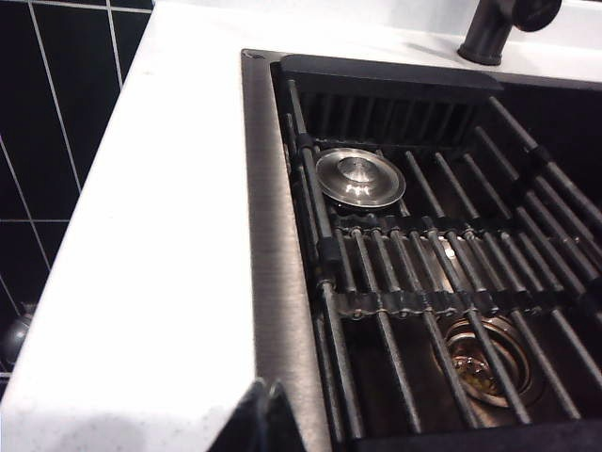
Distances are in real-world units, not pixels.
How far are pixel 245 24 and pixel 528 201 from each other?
32.7 centimetres

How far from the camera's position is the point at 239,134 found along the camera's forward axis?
0.940 ft

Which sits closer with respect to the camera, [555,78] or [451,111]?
[451,111]

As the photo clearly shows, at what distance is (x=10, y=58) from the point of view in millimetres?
472

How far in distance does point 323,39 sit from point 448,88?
0.148 m

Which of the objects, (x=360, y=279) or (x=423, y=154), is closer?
(x=360, y=279)

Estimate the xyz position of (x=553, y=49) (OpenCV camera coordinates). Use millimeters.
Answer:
(311, -226, 545)

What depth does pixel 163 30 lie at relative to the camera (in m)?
0.404

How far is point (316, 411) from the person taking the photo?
0.152m

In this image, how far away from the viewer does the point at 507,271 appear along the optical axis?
0.322 m

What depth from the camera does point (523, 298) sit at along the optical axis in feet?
0.988

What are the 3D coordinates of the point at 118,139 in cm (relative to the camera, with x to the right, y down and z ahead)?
(-11.7, -5.3, 26.3)

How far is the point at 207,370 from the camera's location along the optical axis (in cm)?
15.8

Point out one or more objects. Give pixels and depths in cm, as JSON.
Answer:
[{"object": "drain", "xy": [484, 353], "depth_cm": 27.0}, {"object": "round steel stopper", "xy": [359, 177], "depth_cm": 35.8}]

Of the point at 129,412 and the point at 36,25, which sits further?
the point at 36,25

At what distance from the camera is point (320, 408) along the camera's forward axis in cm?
15.3

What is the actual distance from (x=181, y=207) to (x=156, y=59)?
0.193 m

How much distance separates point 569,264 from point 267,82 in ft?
0.877
